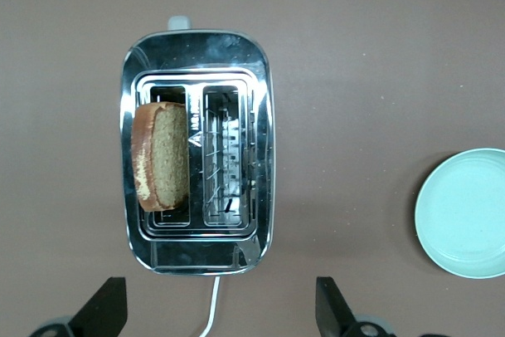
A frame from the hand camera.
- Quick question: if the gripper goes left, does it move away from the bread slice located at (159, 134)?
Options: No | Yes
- No
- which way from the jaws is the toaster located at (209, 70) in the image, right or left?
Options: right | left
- left
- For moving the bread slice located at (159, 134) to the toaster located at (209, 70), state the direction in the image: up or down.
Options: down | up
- up
